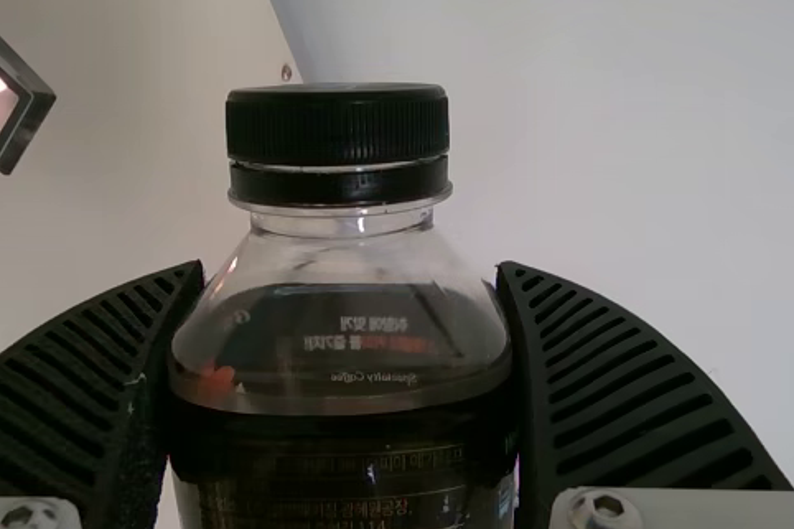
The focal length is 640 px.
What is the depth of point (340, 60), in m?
0.619
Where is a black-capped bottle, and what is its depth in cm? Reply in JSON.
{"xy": [340, 439], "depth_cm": 8.9}
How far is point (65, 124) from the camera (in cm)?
35.8
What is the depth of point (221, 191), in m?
0.534
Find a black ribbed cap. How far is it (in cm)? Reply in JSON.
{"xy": [313, 126], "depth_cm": 9.6}
